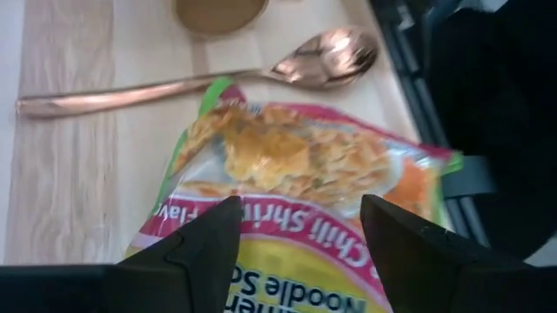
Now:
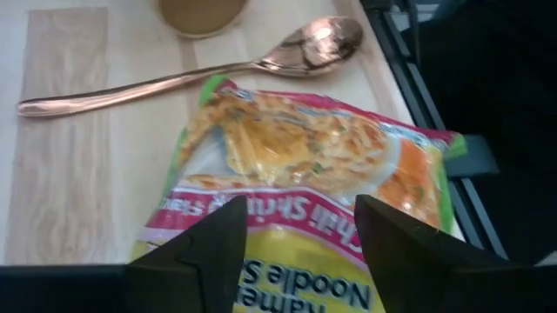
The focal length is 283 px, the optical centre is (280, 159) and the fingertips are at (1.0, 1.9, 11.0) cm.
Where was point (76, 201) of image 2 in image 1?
[81, 207]
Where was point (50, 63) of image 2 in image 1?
[51, 58]
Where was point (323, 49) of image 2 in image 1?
[339, 61]
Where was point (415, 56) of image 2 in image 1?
[425, 73]
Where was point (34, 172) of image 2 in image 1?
[35, 175]
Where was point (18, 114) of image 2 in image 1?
[17, 112]
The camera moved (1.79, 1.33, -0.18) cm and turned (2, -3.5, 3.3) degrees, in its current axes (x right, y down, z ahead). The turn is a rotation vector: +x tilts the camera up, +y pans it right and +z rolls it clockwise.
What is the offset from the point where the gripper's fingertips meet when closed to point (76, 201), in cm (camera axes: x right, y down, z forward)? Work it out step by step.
Match in image 1: (81, 207)
Lens distortion: small
Without the rotation = (81, 207) rotated by (-2, 3.5, -3.3) degrees = (108, 226)
Disparity in x = 108 - 76 = 32 px
Pixels from centre = 108 - 280 = -172 px
Depth = (focal length × move right - pixels from centre × move ahead) / disparity = (283 × 1.79 - (-172) × (-0.18)) / 32 = (506.57 - 30.96) / 32 = 475.61 / 32 = 14.9 cm
Right of the camera ≈ -10.9 cm
Down from the camera ≈ 2.2 cm
From the fingertips = (right, down, depth) - fingertips = (-10.9, 2.2, 14.9) - (1.0, 1.9, 11.0) = (-11.9, 0.3, 3.9) cm
Would closing now pinch that exact spot? no
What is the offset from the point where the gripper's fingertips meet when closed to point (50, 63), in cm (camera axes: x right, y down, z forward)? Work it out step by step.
Match in image 1: (51, 58)
Lens distortion: small
Without the rotation = (51, 58) rotated by (-2, 3.5, -3.3) degrees = (76, 85)
Disparity in x = 76 - 50 = 26 px
Pixels from centre = 76 - 280 = -204 px
Depth = (focal length × move right - pixels from centre × move ahead) / disparity = (283 × 1.79 - (-204) × (-0.18)) / 26 = (506.57 - 36.72) / 26 = 469.85 / 26 = 18.1 cm
Right of the camera ≈ -14.9 cm
Down from the camera ≈ -6.2 cm
From the fingertips = (right, down, depth) - fingertips = (-14.9, -6.2, 18.1) - (1.0, 1.9, 11.0) = (-15.9, -8.1, 7.1) cm
Would closing now pinch that exact spot? no
